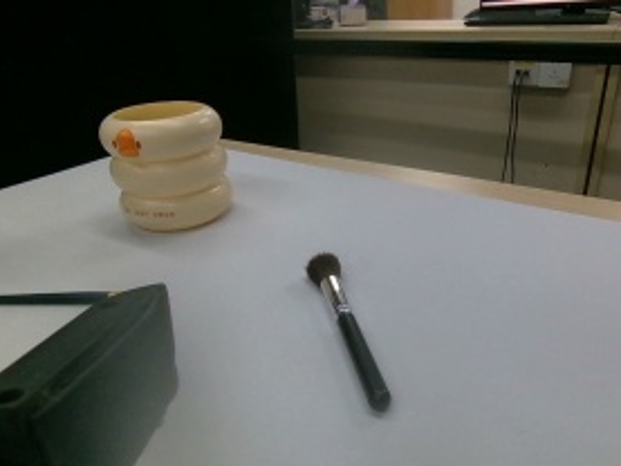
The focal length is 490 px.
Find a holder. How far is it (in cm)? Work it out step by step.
Pixel: (167, 164)
Edges: (111, 174), (224, 158)
Size in the image = √((224 − 111)² + (174 − 158)²) = 114 px
Physical size ≈ 9.6 cm
Distance = focal length × physical size ÷ size in the image = 490 × 9.6 ÷ 114 = 41.3 cm
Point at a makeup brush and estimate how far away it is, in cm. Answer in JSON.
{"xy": [346, 330], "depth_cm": 28.7}
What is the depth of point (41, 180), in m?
0.590
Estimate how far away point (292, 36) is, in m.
1.452
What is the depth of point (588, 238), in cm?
39.7
